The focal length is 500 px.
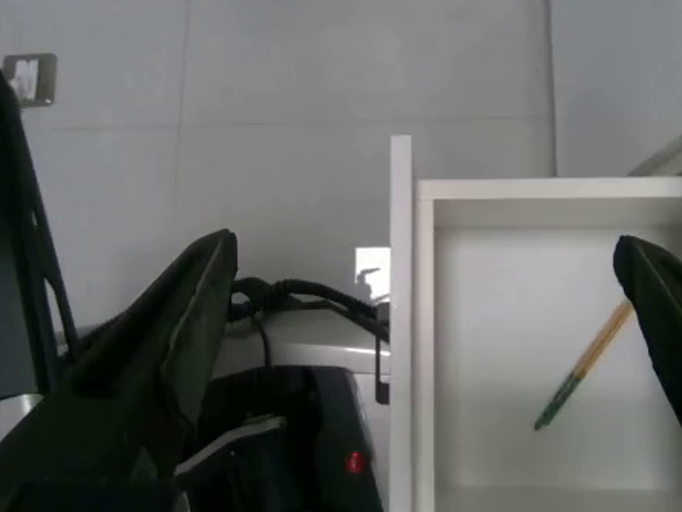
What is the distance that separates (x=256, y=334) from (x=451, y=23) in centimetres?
72.2

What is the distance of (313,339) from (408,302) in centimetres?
37.3

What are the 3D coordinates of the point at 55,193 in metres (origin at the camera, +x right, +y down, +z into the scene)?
(-0.632, -0.139, 1.185)

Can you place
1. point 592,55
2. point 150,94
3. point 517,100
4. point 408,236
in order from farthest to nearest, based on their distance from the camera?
point 150,94
point 517,100
point 592,55
point 408,236

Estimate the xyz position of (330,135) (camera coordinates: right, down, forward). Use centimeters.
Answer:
(-2.0, -24.6, 103.6)

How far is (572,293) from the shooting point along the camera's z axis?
545 mm

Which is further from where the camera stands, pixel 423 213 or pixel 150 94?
pixel 150 94

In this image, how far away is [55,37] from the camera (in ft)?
4.04

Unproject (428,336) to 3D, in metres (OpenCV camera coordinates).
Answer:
(0.077, 0.071, 0.436)

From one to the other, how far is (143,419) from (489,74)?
1020 millimetres

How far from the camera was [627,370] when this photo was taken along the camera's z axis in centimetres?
52.3

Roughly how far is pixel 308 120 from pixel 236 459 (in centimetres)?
65.7

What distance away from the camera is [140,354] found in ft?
0.29

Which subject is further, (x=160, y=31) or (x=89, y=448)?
(x=160, y=31)

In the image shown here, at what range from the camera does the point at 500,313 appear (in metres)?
0.56

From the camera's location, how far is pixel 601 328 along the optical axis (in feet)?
1.75

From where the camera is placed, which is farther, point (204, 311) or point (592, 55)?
point (592, 55)

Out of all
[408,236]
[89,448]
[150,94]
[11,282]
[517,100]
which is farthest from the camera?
[150,94]

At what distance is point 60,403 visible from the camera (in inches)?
3.05

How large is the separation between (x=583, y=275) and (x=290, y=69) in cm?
77.3

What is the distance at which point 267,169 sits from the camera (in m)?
1.06

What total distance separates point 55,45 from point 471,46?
37.41 inches

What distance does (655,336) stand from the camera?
100mm
